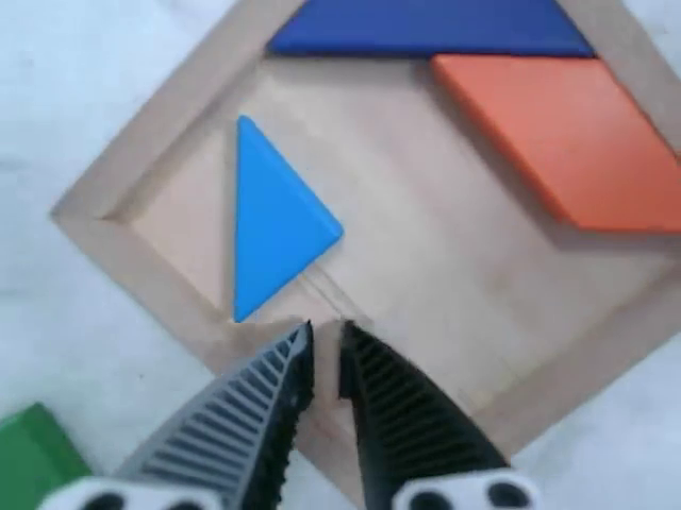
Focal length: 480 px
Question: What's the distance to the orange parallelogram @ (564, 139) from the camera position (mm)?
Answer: 102 millimeters

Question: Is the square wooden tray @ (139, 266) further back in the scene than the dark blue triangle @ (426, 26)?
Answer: Yes

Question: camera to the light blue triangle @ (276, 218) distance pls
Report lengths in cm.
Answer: 11.1 centimeters

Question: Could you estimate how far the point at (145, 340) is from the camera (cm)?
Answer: 12.6 centimeters

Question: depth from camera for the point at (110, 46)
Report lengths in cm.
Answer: 11.0 centimeters

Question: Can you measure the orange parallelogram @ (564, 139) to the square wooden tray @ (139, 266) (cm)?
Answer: 10.3 centimeters

